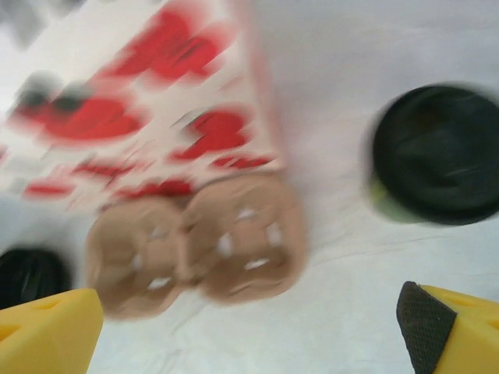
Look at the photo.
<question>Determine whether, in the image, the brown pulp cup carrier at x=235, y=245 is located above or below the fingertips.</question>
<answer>Above</answer>
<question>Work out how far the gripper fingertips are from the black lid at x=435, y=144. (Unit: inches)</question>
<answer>5.8 in</answer>
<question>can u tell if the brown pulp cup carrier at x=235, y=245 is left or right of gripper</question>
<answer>Left</answer>
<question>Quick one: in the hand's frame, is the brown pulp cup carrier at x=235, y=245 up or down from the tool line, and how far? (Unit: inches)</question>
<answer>Down 4.5 in</answer>
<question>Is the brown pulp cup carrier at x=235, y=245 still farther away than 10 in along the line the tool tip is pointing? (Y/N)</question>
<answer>N</answer>
